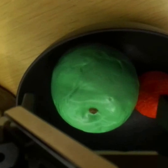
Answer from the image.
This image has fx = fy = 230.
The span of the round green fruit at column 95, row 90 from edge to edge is 7.2 centimeters.
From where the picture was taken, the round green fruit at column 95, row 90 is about 17.2 centimeters away.
